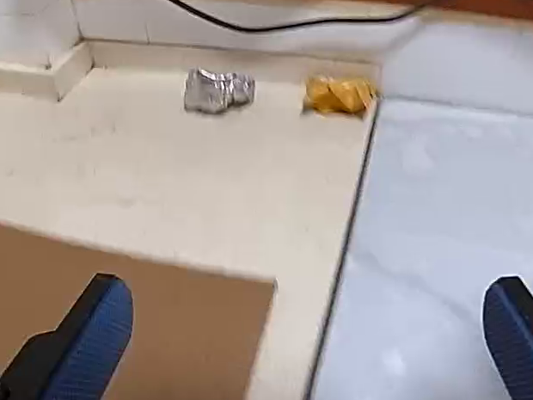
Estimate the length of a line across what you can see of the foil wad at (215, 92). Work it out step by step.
True size ≈ 8.1 cm
Opposite edges: (184, 90), (253, 96)
Size in the image = √((253 - 184)² + (96 - 90)²) = 69 px
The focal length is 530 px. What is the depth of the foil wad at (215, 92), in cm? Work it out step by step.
Depth = focal length × true size / size in the image = 530 × 8.1 / 69 = 62.2 cm
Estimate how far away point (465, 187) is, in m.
0.516
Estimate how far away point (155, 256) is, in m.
0.451
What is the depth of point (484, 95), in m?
0.604
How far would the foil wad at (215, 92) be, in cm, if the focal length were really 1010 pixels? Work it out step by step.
Depth = focal length × true size / size in the image = 1010 × 8.1 / 69 = 118.6 cm
